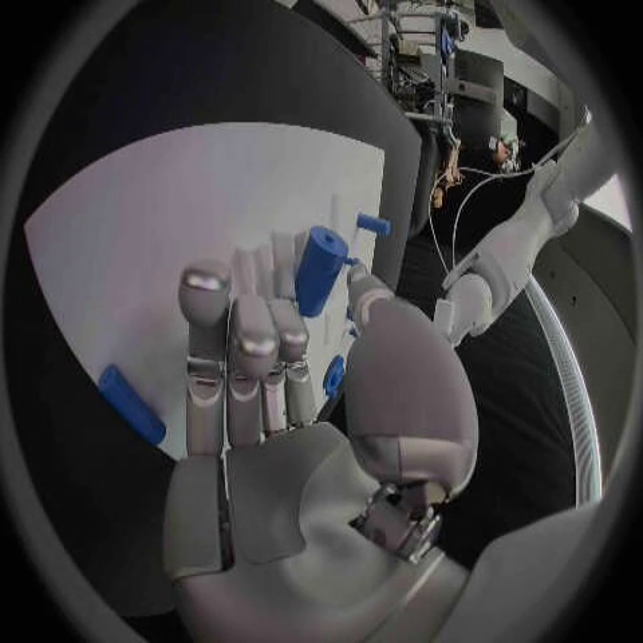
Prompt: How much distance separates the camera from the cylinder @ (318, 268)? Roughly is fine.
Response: Approximately 0.14 m.

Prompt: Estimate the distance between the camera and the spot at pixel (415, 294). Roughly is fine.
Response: Somewhere near 1.43 m.

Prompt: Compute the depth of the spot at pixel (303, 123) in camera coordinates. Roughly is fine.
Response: Depth: 0.11 m.

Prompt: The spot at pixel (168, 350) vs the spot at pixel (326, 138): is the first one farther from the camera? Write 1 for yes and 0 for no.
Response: 0

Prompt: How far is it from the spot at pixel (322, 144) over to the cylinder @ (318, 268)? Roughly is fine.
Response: Close to 0.10 m.

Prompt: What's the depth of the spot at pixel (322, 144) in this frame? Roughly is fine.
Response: Roughly 0.14 m.

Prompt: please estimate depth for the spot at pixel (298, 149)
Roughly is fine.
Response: Depth: 0.12 m.

